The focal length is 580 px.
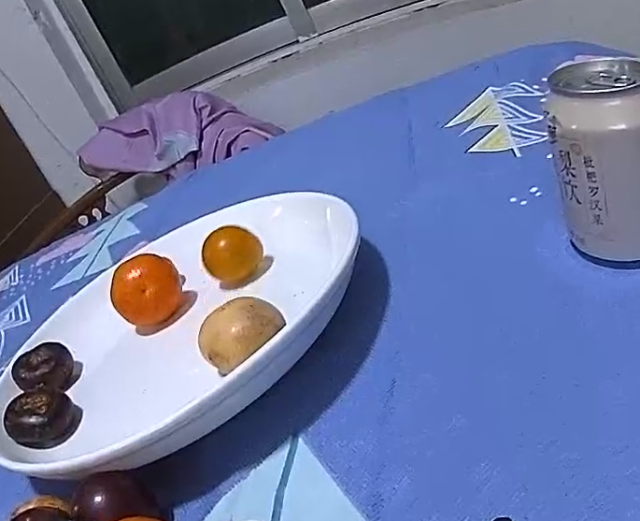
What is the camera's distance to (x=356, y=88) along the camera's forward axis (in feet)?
4.540

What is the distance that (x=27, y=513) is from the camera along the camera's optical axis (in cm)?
19.5

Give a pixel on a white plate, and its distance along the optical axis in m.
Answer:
(285,336), 0.236 m

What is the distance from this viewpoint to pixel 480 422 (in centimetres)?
21.7

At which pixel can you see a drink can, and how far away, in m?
(614, 170), 0.234 m

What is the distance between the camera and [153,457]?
0.749 feet

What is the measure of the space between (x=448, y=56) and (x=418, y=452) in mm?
1275

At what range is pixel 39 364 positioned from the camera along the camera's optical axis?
13.54 inches

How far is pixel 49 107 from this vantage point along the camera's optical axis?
141.5 centimetres

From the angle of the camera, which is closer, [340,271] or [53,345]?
[340,271]

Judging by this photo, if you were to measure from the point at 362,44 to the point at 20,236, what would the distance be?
3.149ft

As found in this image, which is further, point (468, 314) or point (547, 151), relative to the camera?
point (547, 151)

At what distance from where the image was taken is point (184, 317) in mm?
373

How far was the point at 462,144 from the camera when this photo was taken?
0.438 meters

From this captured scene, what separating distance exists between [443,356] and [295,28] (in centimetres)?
132.9

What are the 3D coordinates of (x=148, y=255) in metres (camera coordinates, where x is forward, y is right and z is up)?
(0.373, -0.114, 0.005)

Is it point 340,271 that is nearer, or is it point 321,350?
point 340,271

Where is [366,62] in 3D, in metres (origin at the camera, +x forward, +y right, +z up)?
(1.355, 0.116, 0.490)

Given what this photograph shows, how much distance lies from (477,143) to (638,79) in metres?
0.200
